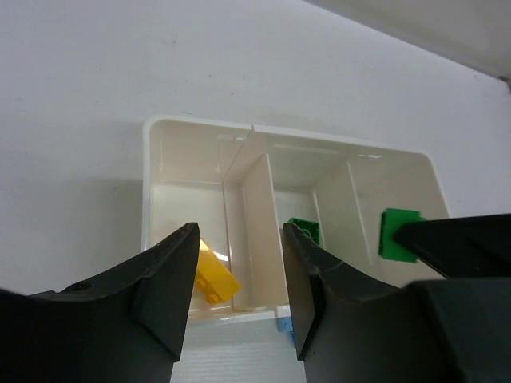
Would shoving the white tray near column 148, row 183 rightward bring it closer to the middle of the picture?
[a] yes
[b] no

a

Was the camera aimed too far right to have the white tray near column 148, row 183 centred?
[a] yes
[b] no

a

